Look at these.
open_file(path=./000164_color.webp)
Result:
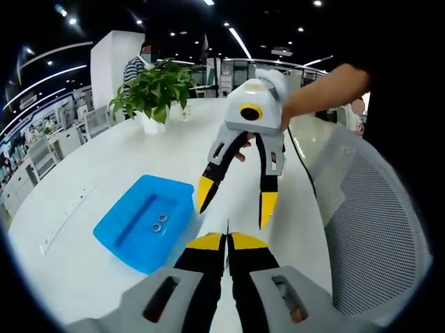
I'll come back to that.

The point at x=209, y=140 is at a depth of 53.7 cm.
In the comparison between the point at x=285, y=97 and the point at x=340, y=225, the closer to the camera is the point at x=285, y=97.
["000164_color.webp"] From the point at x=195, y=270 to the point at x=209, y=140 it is 50.3 cm.
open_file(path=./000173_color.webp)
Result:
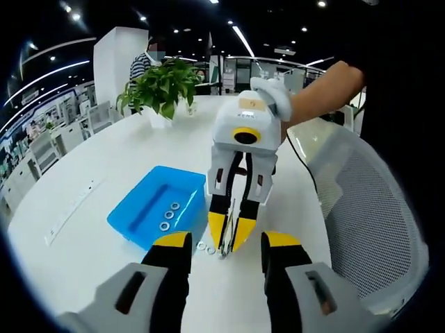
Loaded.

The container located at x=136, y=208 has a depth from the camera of 23.4 cm.
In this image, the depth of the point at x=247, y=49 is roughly 425.9 cm.
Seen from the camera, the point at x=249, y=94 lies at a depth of 13.5 cm.
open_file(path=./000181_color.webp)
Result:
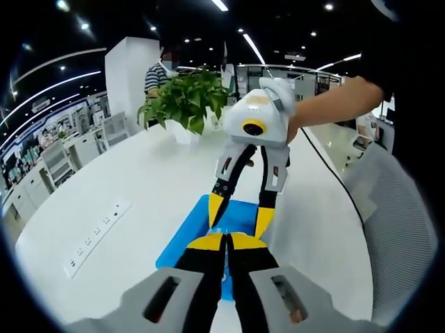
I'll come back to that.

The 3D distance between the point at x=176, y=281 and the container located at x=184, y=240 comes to 18.5 cm.
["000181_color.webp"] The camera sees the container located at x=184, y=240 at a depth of 21.4 cm.
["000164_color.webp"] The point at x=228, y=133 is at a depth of 20.9 cm.
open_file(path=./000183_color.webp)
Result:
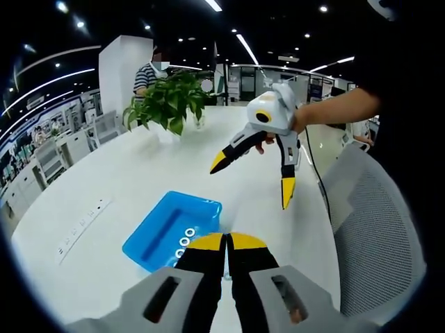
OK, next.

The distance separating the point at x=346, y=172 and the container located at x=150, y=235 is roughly 48.2 cm.
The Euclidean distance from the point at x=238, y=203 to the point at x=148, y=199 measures 23.2 cm.
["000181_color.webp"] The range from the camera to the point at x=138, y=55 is 196.9 cm.
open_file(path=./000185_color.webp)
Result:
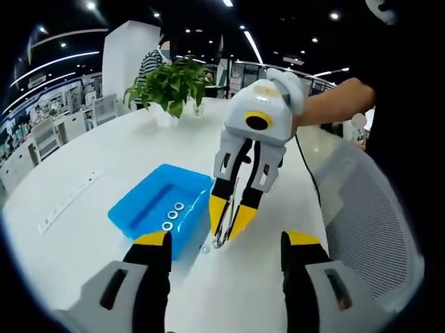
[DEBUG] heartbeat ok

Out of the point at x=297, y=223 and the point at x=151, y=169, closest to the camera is the point at x=297, y=223.
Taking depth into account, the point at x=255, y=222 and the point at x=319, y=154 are 291.8 cm apart.
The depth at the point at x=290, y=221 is 25.6 cm.
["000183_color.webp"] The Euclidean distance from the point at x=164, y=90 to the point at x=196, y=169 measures 36.5 cm.
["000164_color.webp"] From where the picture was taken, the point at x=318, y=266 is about 15.6 cm away.
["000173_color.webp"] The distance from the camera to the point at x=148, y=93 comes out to 48.4 cm.
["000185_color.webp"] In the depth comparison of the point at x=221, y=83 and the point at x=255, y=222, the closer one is the point at x=255, y=222.
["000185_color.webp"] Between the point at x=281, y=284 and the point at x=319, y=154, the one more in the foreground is the point at x=281, y=284.
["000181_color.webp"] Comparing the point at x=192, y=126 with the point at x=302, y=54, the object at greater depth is the point at x=302, y=54.
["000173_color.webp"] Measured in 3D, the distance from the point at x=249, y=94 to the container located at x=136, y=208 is 26.8 cm.
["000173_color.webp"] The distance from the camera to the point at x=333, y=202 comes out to 26.3 cm.
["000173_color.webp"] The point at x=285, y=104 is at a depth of 12.9 cm.
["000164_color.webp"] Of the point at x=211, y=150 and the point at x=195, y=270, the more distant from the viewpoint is the point at x=211, y=150.
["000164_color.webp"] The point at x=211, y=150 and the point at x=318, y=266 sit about 24.9 cm from each other.
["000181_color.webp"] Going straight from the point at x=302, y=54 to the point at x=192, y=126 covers 575.1 cm.
